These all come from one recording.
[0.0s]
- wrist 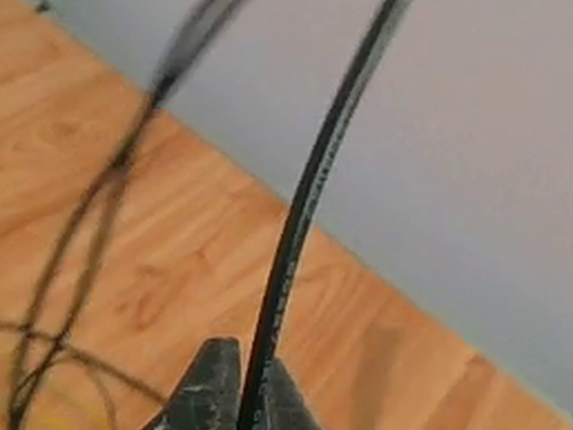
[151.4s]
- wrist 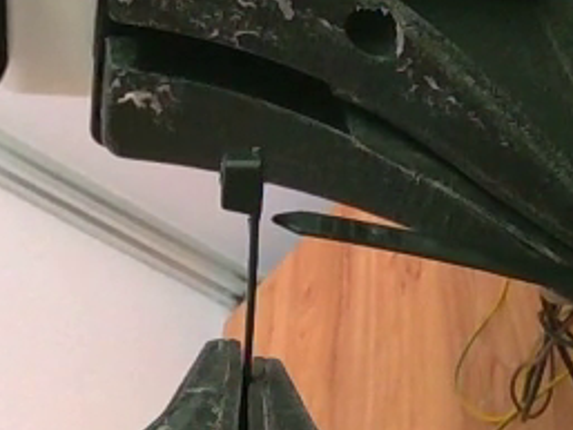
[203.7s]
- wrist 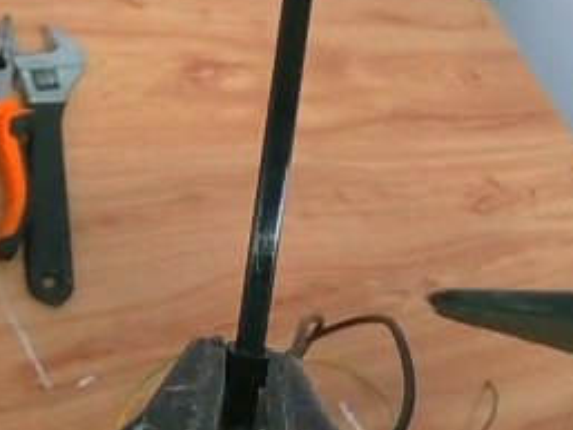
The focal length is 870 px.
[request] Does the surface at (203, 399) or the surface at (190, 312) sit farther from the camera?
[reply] The surface at (190, 312)
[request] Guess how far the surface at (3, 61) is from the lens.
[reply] Around 49.2 centimeters
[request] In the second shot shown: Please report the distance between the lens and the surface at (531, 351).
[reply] Around 40.6 centimeters
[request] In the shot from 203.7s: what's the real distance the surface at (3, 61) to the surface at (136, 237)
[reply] Around 12.6 centimeters
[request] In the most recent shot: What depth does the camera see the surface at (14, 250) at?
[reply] Around 43.5 centimeters
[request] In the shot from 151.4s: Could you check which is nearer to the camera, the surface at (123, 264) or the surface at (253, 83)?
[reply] The surface at (253, 83)
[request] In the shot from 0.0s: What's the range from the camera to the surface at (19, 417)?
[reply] Around 38.1 centimeters
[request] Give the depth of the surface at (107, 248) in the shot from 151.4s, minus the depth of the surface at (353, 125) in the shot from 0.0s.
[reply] 21.7 centimeters
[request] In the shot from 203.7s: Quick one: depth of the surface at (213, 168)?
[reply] Around 54.9 centimeters
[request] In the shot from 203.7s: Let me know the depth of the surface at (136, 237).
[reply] Around 48.9 centimeters
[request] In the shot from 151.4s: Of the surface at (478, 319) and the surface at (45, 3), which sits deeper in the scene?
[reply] The surface at (478, 319)
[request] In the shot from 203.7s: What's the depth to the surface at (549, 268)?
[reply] Around 66.4 centimeters
